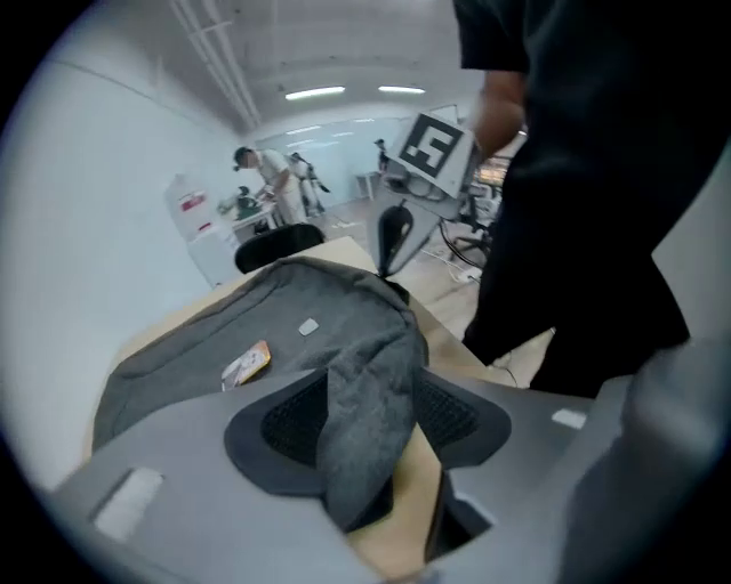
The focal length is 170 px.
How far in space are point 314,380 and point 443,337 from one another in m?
0.17

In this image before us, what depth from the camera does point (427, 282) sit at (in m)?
1.55

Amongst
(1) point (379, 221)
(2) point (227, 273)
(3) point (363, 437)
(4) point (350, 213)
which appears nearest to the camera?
(3) point (363, 437)

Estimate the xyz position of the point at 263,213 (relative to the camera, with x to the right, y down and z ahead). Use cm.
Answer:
(-104.5, -75.9, 152.9)

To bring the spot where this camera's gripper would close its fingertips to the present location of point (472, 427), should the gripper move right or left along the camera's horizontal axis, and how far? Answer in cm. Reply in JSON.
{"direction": "right", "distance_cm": 3.1}

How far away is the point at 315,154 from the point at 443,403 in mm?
4680

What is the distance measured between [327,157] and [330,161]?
11.4 centimetres

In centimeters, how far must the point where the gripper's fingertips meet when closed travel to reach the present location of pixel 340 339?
8.0

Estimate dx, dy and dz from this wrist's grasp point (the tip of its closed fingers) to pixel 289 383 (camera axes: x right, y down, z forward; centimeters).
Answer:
(-4.0, -1.4, -4.7)

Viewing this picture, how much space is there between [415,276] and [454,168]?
1560mm

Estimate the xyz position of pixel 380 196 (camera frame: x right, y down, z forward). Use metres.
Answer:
(0.019, -0.119, 0.208)

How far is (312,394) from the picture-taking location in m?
0.07

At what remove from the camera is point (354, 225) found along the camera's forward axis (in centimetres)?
271.4

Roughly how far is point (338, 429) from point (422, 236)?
211mm

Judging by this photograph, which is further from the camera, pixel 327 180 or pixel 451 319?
pixel 327 180

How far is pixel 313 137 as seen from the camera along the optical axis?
10.131ft

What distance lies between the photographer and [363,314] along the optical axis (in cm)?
20.4

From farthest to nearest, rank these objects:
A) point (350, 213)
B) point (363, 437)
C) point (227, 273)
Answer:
1. point (350, 213)
2. point (227, 273)
3. point (363, 437)

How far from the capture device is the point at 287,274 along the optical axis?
0.28 meters

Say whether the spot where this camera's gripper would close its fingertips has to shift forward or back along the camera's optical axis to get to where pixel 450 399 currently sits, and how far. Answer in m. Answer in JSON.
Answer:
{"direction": "back", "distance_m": 0.052}

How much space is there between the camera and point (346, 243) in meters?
0.45

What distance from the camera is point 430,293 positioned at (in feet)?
4.73

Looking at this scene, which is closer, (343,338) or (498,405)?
(498,405)

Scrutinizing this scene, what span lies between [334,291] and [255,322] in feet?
0.41

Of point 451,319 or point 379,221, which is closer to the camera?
point 379,221

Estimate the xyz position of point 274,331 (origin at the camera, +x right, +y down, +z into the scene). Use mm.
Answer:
(-118, 56, 205)

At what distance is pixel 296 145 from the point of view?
3.06 metres
